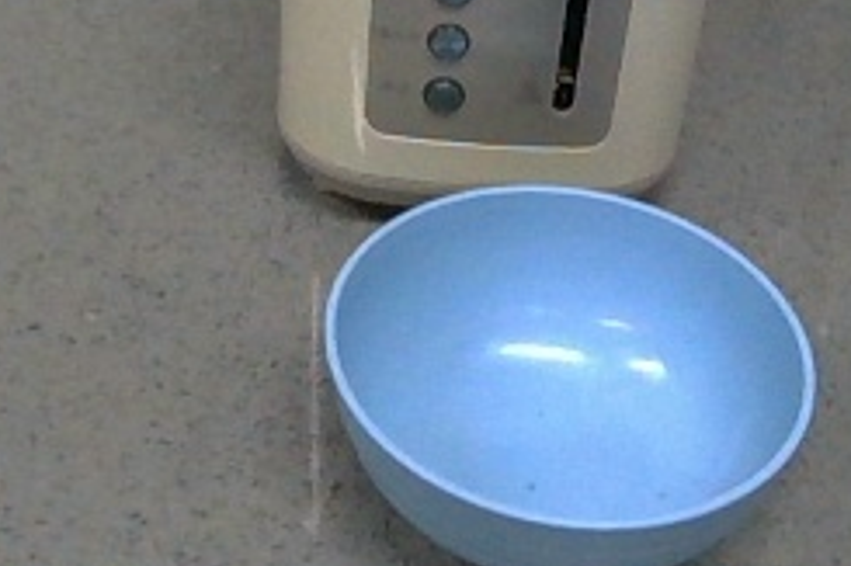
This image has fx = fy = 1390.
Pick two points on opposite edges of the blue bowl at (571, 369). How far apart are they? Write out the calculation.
Actual size ≈ 12.9 cm
Edge pixels: (338, 387), (814, 387)
Apparent size = 814 - 338 = 476 px
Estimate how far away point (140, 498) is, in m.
0.395
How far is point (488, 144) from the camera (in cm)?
47.8
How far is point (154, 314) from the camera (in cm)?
46.1
